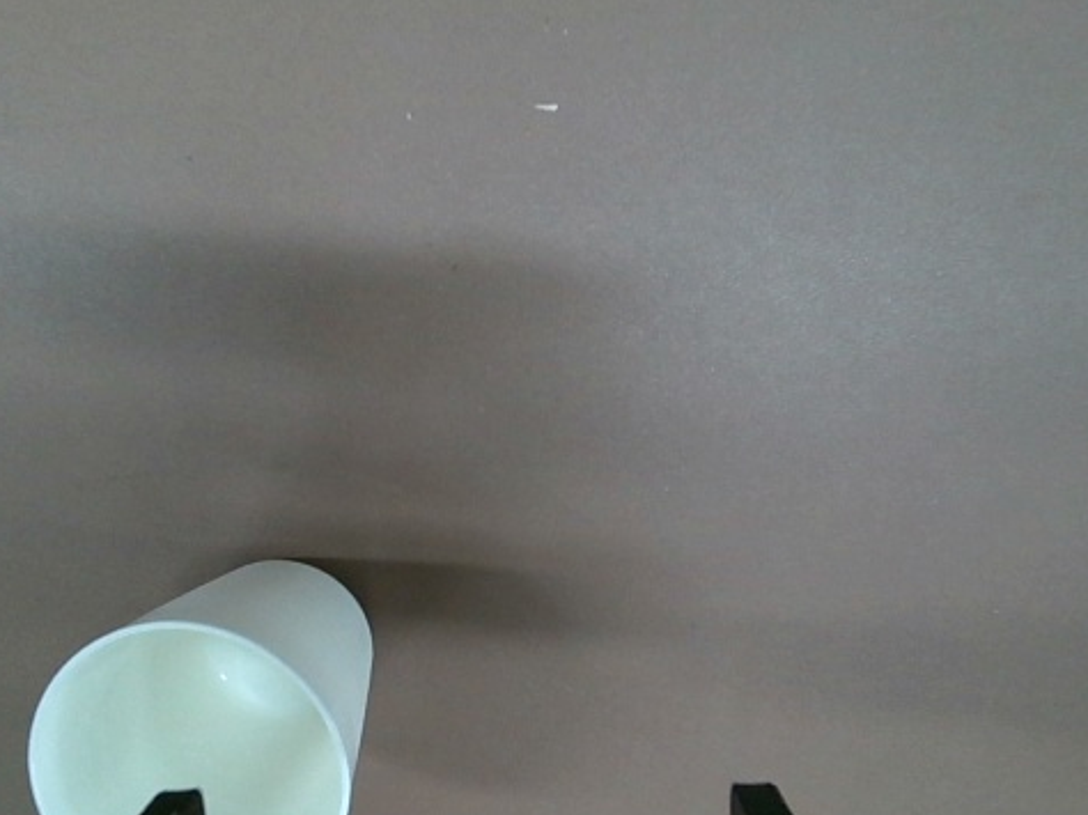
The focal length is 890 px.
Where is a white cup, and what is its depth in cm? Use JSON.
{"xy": [232, 692], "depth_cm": 28.6}
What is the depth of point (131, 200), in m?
0.258
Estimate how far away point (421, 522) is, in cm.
27.5
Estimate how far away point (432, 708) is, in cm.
28.8
